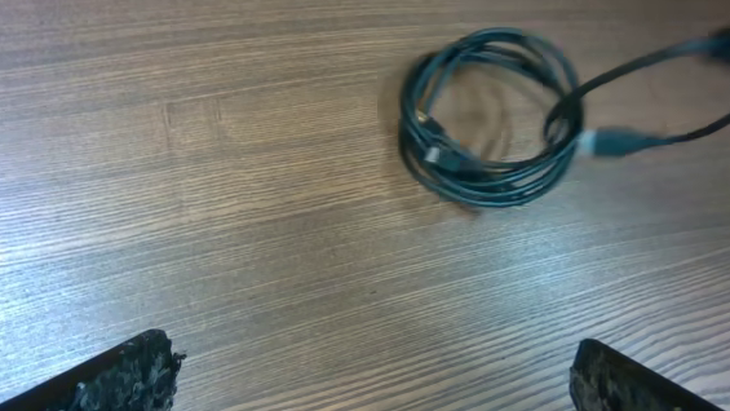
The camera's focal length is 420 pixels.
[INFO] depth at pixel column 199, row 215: 303mm
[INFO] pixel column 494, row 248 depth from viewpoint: 350mm
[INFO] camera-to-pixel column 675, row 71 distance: 456mm
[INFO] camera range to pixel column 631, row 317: 366mm
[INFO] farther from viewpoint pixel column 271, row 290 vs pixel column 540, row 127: pixel column 540, row 127
